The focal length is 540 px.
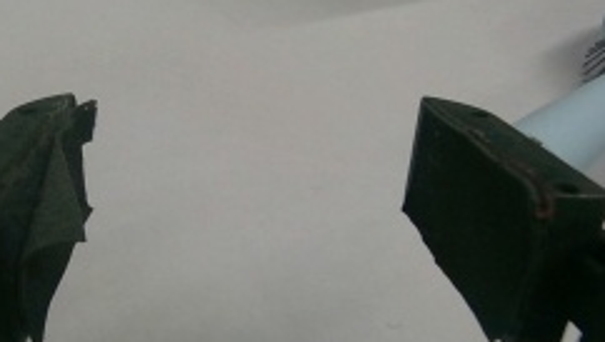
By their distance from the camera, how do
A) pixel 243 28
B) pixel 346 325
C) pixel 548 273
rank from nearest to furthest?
pixel 548 273
pixel 346 325
pixel 243 28

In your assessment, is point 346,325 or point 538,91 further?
point 538,91

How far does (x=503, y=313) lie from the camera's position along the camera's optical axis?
8.8cm

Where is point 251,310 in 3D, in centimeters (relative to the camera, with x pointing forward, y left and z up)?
(14.9, 1.4, -3.9)

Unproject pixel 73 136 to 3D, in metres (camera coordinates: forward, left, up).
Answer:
(0.097, 0.043, 0.007)

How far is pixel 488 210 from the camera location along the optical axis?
0.295ft

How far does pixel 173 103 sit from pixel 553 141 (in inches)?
5.21

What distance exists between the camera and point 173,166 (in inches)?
7.14

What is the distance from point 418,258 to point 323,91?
8.7 cm

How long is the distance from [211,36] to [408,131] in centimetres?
9.8

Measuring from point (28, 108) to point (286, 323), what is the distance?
89 millimetres

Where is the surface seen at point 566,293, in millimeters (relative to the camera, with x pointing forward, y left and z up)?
(84, -37, -18)

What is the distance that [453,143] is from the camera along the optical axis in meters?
0.098

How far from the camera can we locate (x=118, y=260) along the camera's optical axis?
0.488ft

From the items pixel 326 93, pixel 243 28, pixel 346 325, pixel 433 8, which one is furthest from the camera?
pixel 433 8

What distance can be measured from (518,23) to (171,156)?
227 millimetres

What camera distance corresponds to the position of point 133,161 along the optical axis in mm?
179

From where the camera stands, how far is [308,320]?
5.96 inches

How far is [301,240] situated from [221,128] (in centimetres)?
5.7

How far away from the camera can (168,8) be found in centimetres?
25.7

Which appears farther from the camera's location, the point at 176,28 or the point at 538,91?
the point at 538,91

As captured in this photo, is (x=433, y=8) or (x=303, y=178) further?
(x=433, y=8)

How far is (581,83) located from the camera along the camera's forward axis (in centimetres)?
28.6
